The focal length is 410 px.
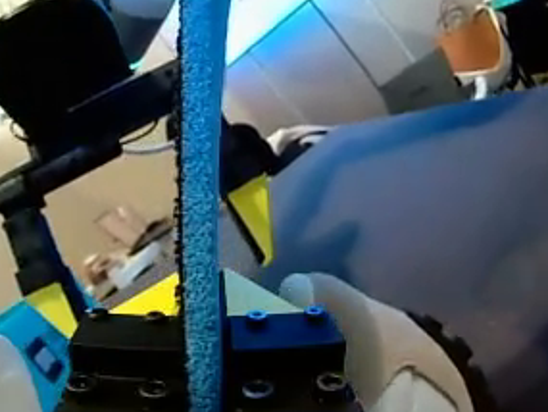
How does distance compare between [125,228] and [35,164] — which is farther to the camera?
[125,228]

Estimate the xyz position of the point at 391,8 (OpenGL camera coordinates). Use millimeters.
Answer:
(649, 985, -1890)

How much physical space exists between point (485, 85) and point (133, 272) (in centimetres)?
162.9

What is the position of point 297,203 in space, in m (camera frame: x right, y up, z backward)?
(0.040, 0.004, -0.704)

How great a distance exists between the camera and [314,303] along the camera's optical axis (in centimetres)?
12.7

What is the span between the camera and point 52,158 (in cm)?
18.5

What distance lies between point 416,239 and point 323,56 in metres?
1.892

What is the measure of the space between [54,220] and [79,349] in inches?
104.26

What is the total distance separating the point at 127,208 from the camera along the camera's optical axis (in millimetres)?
2287

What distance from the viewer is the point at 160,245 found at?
5.992ft

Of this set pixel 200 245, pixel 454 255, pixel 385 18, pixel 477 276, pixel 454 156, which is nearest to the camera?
pixel 200 245

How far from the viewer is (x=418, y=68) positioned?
4.641 ft

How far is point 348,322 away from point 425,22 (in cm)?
224.3

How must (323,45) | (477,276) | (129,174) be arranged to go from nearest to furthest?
(477,276) → (323,45) → (129,174)

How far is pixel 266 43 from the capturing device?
2.041 meters

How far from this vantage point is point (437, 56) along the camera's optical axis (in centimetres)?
134.5

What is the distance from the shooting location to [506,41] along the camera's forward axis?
147.7 cm

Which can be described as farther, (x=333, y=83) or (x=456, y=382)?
(x=333, y=83)

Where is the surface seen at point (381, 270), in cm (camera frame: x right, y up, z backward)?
(9.1, -5.7, -33.5)

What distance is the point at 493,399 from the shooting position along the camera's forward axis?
15.7cm

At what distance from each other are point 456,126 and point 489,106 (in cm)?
5.0

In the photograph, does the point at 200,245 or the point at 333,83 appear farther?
the point at 333,83

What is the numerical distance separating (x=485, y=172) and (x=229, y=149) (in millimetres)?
259
